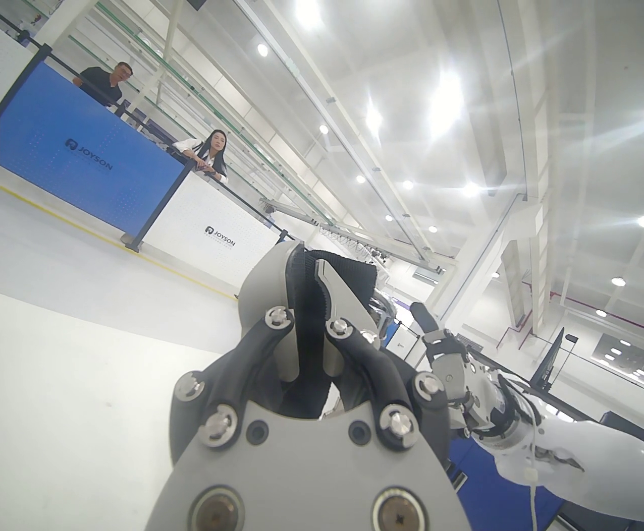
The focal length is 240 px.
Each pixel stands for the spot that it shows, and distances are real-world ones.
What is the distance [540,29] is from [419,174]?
10.016 ft

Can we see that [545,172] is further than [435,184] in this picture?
No

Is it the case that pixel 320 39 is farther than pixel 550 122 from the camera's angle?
Yes

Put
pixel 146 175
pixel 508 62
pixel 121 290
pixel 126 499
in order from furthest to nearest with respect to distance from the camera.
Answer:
1. pixel 508 62
2. pixel 146 175
3. pixel 121 290
4. pixel 126 499

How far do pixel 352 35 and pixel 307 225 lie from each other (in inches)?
208.50

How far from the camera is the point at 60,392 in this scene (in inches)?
9.93

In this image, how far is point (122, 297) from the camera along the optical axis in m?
1.662

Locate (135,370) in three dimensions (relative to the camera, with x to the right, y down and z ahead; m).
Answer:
(-0.301, 0.170, 0.364)

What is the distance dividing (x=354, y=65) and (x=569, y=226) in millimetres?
4989

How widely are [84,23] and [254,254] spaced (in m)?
7.283

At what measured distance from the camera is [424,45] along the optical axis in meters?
3.243

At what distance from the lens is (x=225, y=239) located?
3015mm

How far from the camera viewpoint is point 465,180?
486.2cm

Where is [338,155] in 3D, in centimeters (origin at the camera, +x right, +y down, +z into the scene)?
(44.5, -290.6, 634.3)

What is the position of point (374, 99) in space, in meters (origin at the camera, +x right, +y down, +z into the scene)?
(0.973, -3.056, 4.391)

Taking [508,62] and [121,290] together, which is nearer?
[121,290]

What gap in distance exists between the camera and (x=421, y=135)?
14.842 ft

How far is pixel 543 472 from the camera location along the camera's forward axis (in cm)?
27.5

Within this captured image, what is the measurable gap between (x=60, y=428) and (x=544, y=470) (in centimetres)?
56.4

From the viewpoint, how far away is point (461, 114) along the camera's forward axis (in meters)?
3.793

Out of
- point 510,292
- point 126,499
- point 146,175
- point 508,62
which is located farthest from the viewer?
point 510,292

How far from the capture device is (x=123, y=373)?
343 mm

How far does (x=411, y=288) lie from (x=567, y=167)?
4.425 m
